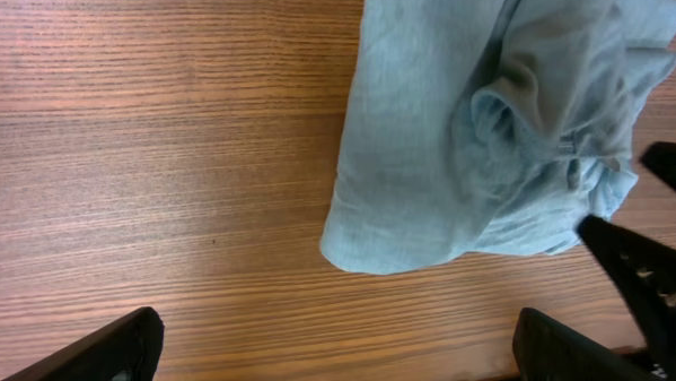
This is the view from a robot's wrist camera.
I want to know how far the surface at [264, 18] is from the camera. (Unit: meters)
Roughly 0.182 meters.
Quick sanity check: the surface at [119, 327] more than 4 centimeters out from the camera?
Yep
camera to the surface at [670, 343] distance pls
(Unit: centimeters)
Its depth is about 15.2 centimeters.
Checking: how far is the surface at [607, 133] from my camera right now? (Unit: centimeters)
Maybe 20.2 centimeters.
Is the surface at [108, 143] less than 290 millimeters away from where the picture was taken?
Yep
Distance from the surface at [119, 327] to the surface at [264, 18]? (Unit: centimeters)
Somewhere around 15.5 centimeters.
